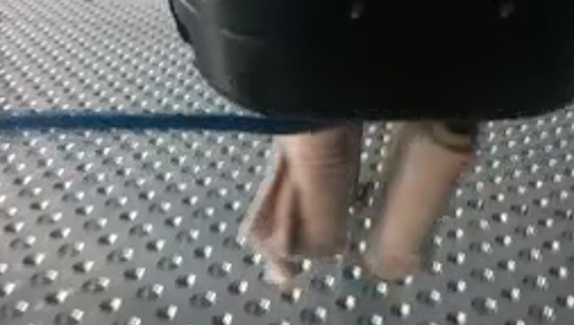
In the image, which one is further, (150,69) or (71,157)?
(150,69)

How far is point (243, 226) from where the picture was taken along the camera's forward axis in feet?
0.974

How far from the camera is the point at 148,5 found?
2.182 ft

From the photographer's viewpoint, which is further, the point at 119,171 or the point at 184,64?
the point at 184,64

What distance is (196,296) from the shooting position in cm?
25.1

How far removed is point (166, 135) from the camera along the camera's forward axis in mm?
384

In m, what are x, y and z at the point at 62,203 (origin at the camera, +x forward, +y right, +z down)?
(0.311, -0.099, 0.018)

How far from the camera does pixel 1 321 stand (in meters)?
0.236

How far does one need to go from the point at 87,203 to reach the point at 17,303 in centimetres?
7.3

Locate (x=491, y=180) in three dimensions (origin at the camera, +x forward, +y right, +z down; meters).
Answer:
(0.348, 0.105, 0.009)

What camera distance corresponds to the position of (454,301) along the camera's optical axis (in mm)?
251

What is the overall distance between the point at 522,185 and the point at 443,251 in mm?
81

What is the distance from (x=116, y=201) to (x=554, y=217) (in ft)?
0.656

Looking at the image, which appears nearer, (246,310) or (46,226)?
(246,310)

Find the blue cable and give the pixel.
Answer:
[66, 123]

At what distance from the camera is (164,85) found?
0.463m

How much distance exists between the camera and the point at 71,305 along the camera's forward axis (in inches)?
9.63

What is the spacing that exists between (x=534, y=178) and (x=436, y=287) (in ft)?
0.390
